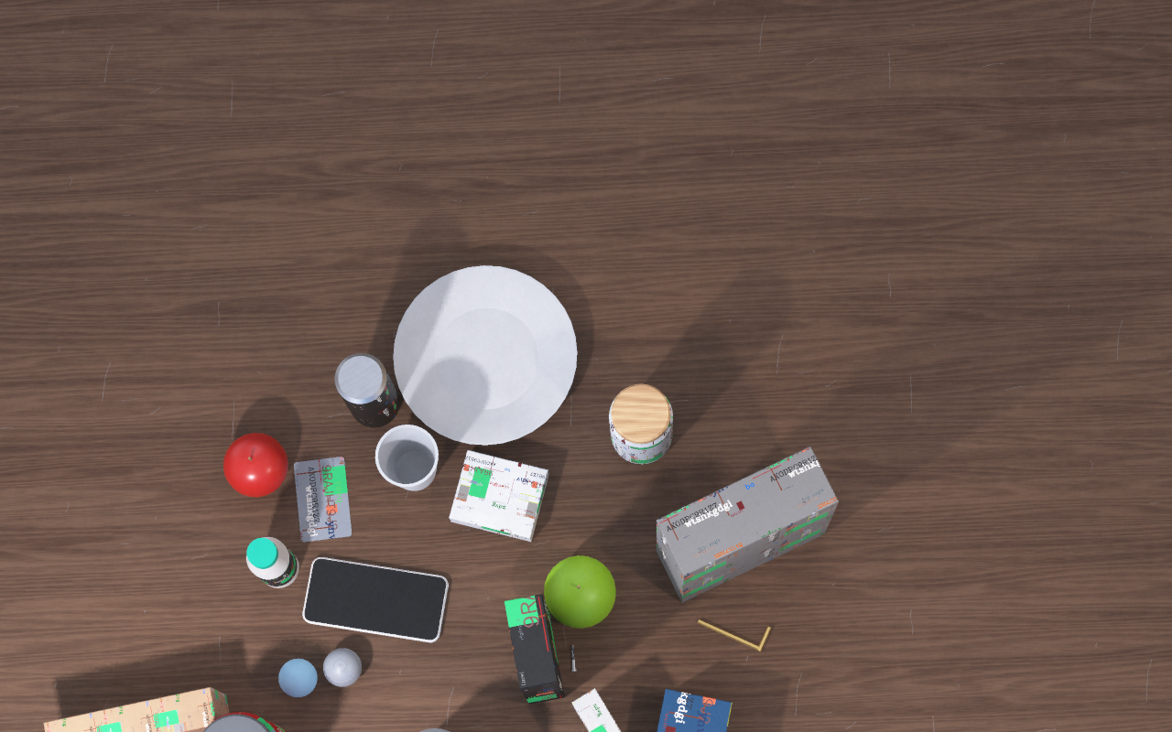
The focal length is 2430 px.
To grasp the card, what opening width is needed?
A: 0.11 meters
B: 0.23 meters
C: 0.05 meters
C
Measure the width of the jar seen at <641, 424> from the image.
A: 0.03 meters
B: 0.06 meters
B
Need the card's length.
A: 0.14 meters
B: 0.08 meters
B
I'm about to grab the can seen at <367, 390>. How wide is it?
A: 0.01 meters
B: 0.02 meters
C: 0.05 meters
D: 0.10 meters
C
